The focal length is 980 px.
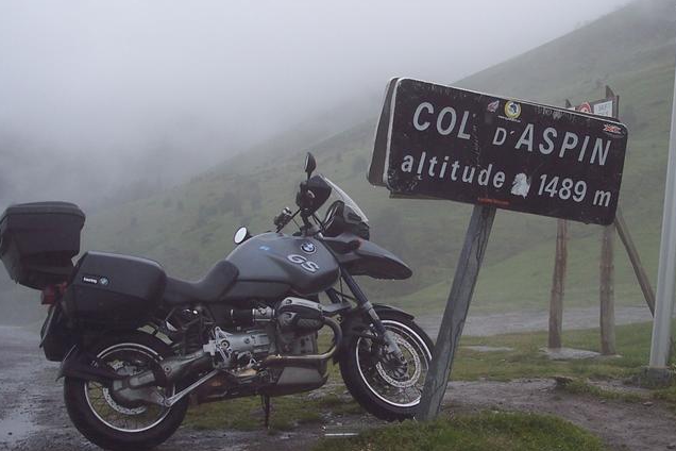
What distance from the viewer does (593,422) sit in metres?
7.54

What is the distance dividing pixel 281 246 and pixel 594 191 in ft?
7.77

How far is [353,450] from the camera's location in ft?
20.9

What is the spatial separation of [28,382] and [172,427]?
15.2 feet

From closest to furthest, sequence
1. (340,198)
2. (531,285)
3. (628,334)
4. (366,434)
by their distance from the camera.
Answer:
1. (366,434)
2. (340,198)
3. (628,334)
4. (531,285)

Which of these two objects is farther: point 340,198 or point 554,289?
point 554,289

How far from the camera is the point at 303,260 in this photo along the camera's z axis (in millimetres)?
7307

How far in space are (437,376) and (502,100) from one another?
6.56ft

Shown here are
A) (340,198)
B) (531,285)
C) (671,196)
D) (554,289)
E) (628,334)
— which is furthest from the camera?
(531,285)

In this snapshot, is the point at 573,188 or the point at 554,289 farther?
the point at 554,289

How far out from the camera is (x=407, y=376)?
7637 millimetres

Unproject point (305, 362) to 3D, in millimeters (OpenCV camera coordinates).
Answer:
(-228, 979, 7126)

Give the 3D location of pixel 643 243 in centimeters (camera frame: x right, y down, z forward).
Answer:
(1690, 100, 5300)

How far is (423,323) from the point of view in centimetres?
2289

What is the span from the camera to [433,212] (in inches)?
2596

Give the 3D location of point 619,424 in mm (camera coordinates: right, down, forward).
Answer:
(2191, 1556, 7551)

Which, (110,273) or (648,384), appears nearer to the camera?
(110,273)

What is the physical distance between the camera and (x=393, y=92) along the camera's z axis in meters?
6.41

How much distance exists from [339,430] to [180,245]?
72.4 metres

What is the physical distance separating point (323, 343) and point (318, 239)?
79 cm

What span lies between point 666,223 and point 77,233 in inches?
220

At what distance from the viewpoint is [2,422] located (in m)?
8.02

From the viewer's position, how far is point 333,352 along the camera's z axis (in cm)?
733
